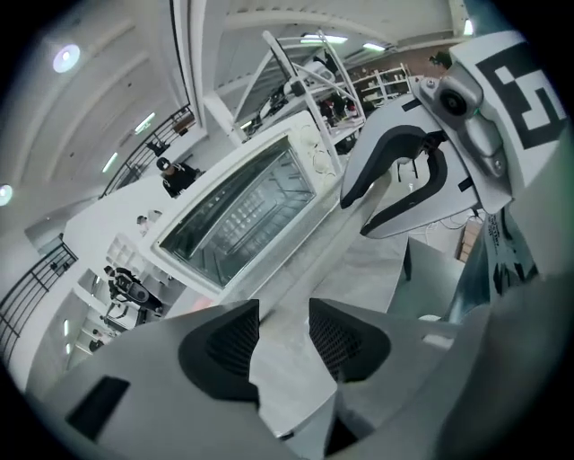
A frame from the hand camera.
the spot at pixel x=229, y=247 camera distance ... 490 millimeters.
the spot at pixel x=306, y=163 observed depth ... 286 millimeters.
the spot at pixel x=228, y=124 depth (from camera) ... 2053 millimeters.
the spot at pixel x=370, y=119 or the spot at pixel x=308, y=171 farther away ... The spot at pixel x=308, y=171.
larger camera distance the spot at pixel x=255, y=311 or the spot at pixel x=207, y=273 ... The spot at pixel x=207, y=273.
distance the spot at pixel x=255, y=311 to the spot at pixel x=207, y=273 ... 228 millimeters.
